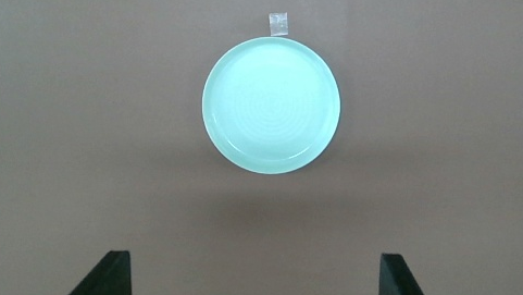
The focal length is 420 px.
1. Fingertips to the green plate at [271, 97]: how far, in metres?
0.425 m
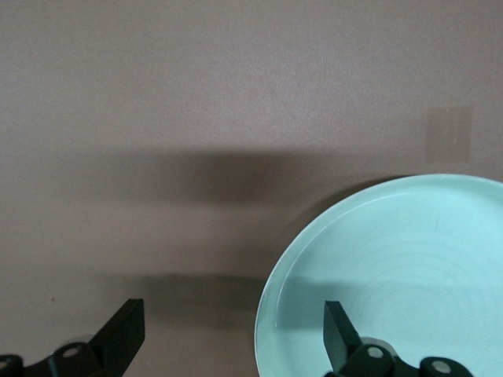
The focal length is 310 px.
2. Fingertips to the plate at [407, 251]: how far, in metres?
0.104 m
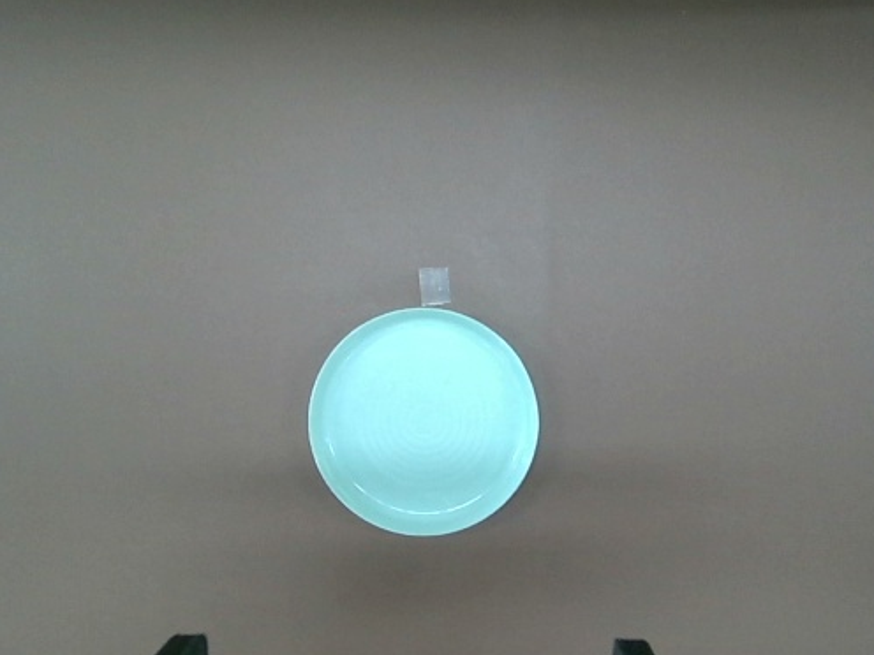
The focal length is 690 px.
3. Fingertips to the green plate at [423, 412]: how far, in metres?
0.406 m
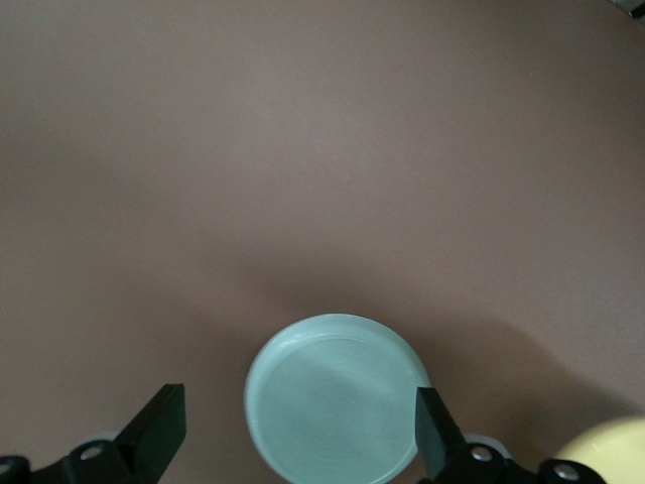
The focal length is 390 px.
4. Fingertips to the plate at [330, 392]: how far, in metres?
0.213 m
